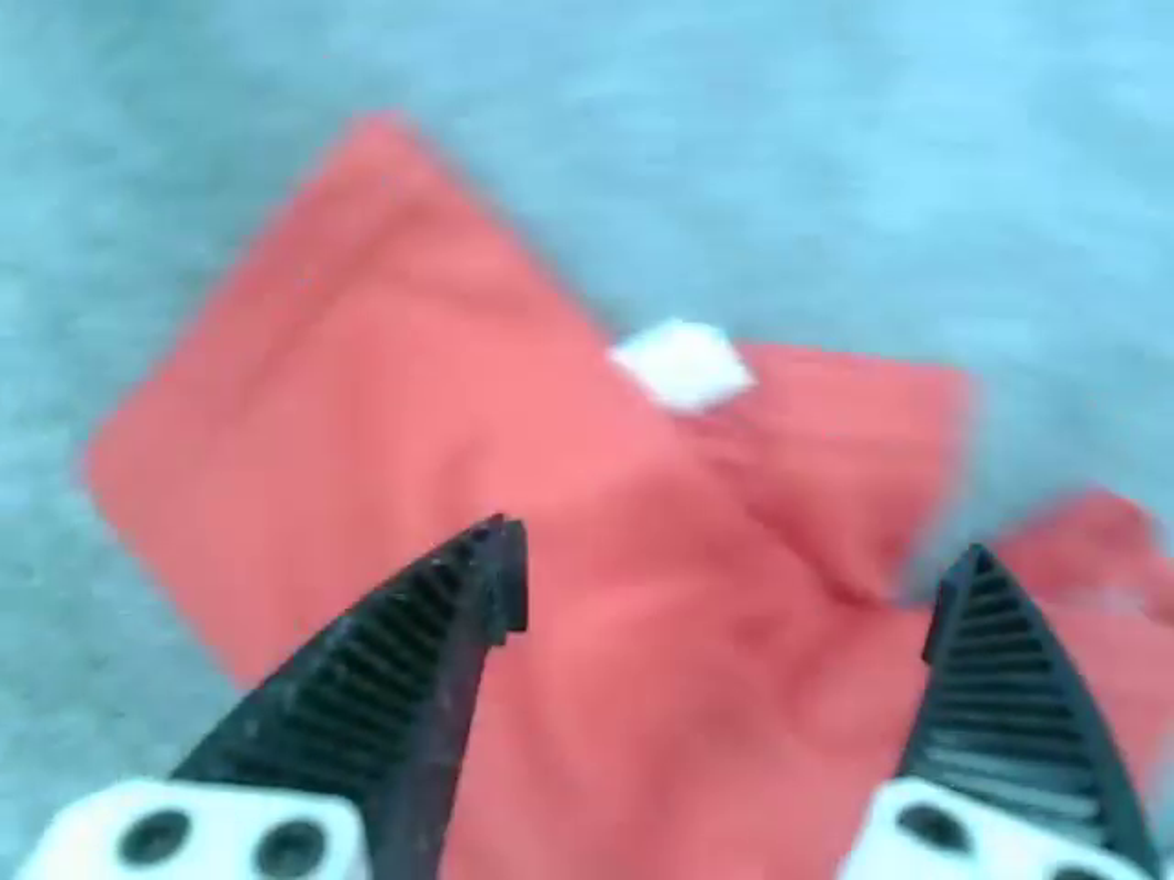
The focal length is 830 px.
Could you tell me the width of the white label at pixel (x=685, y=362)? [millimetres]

Something like 21 millimetres.

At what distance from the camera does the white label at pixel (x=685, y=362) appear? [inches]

Its depth is about 6.9 inches.

